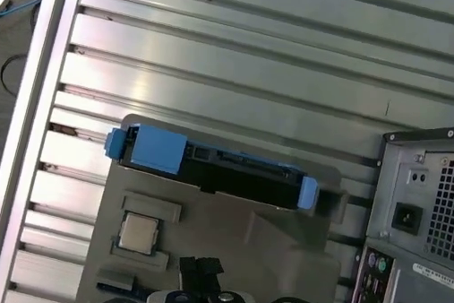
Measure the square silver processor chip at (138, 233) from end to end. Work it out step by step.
True span ~ 3.3 cm
Opposite edges: (121, 229), (156, 238)
Span in pixels = sqrt((156 - 121)**2 + (238 - 229)**2) = 36 px
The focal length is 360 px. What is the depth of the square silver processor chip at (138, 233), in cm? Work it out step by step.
Depth = focal length * true span / span in pixels = 360 * 3.3 / 36 = 33.0 cm
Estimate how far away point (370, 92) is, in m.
0.351
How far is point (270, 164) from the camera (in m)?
0.195
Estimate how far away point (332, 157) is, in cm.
34.9
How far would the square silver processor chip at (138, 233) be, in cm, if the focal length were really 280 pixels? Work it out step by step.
Depth = focal length * true span / span in pixels = 280 * 3.3 / 36 = 25.7 cm
